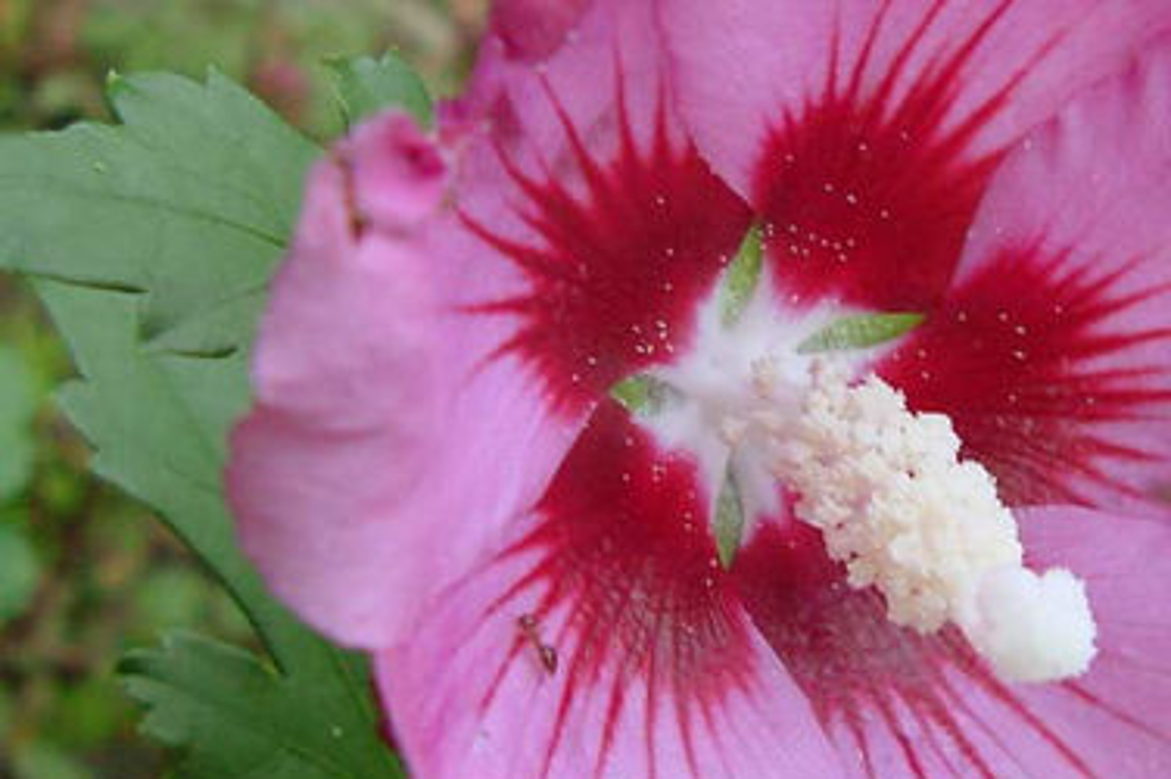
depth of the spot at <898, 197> 20.4 cm from the camera.
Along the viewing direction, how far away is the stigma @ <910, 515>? About 19.6 cm from the camera.
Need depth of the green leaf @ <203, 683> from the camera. The green leaf @ <203, 683> sits about 21.4 cm away.
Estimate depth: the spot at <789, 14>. It's about 18.6 cm away.
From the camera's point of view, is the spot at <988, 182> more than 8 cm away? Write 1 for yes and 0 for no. 1
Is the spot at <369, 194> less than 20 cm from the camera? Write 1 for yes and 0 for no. 1
